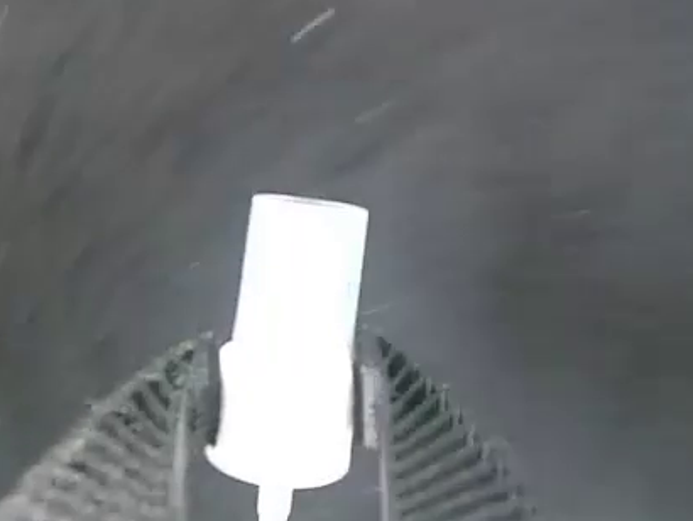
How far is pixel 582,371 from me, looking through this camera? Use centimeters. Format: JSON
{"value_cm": 18.9}
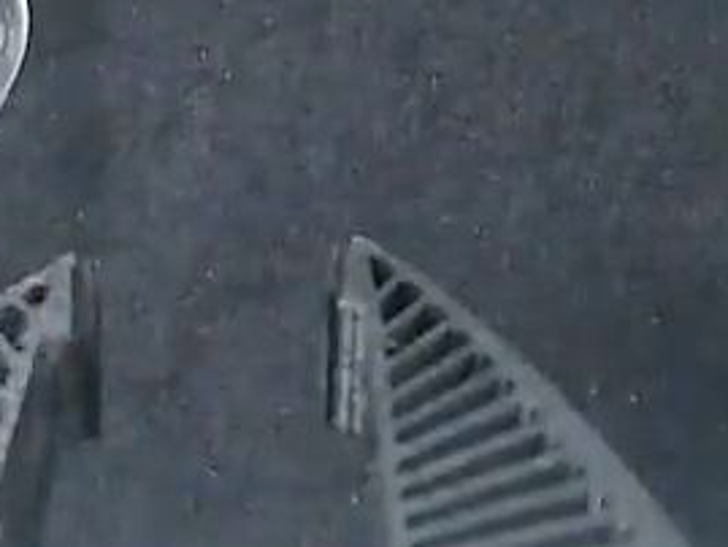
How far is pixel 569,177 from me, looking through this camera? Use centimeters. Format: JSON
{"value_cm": 19.5}
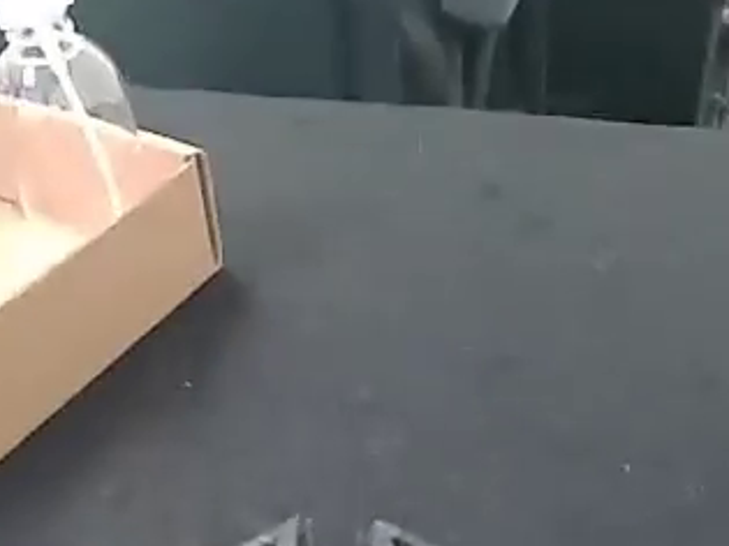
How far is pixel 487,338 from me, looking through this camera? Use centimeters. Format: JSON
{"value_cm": 36.7}
